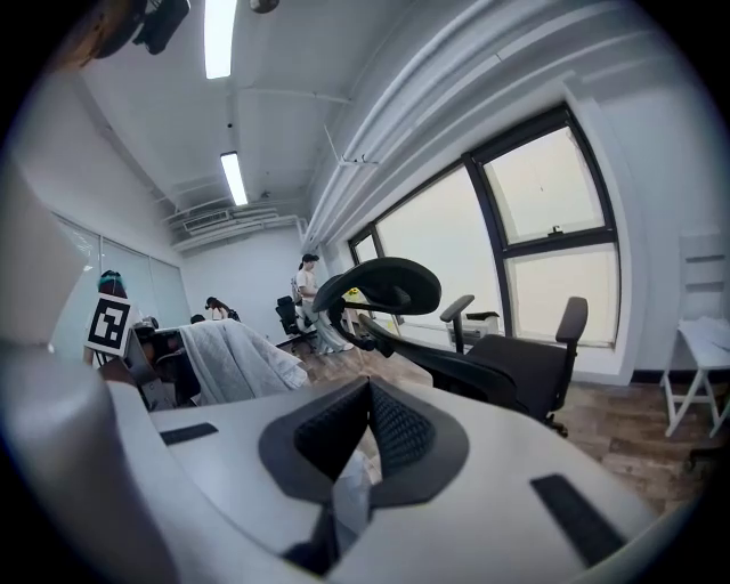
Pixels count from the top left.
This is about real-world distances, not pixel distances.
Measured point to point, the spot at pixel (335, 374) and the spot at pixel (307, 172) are 11 ft apart.
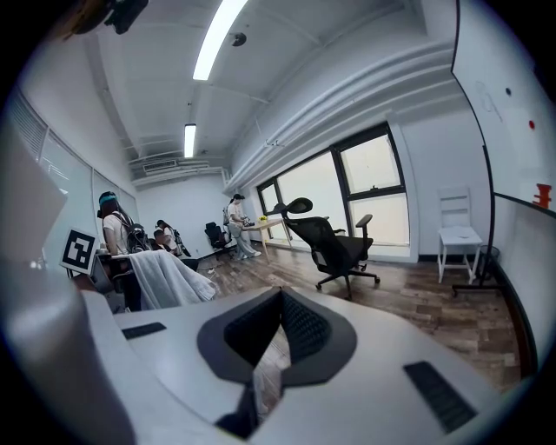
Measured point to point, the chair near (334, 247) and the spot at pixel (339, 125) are 5 ft apart.
